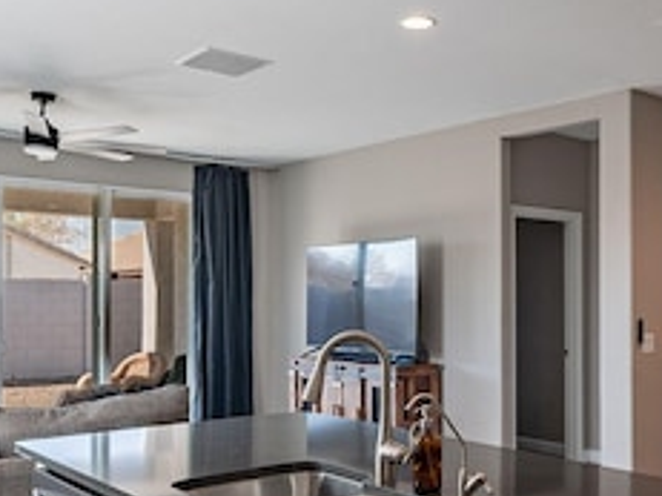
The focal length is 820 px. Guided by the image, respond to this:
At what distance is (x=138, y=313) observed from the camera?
25.5ft

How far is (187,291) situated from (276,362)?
1.10m

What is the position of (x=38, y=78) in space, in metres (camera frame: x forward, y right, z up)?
(4.97, -1.61, 0.95)

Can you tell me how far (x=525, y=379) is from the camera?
7228 mm

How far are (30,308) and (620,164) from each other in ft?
15.9

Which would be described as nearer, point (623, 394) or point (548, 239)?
point (623, 394)

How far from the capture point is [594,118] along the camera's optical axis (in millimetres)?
5012

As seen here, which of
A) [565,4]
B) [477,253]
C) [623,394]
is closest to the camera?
[565,4]

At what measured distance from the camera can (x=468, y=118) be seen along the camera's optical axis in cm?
576

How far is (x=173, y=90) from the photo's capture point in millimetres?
5154

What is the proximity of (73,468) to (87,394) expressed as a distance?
11.5 feet

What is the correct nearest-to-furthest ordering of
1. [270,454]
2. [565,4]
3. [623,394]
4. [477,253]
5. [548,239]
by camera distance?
[270,454] < [565,4] < [623,394] < [477,253] < [548,239]

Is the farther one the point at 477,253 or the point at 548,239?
the point at 548,239

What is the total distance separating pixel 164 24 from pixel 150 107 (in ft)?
5.94

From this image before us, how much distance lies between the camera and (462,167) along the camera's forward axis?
5949 mm

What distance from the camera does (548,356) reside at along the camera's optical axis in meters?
7.13

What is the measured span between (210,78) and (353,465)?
308 cm

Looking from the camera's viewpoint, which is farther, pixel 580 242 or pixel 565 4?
pixel 580 242

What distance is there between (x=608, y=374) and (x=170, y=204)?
4638 millimetres

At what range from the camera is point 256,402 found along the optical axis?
8.14 meters

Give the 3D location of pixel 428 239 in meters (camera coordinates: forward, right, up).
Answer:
(6.24, 0.78, 0.06)

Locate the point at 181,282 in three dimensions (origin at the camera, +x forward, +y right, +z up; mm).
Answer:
(8028, -1348, -338)

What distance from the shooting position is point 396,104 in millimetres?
5357
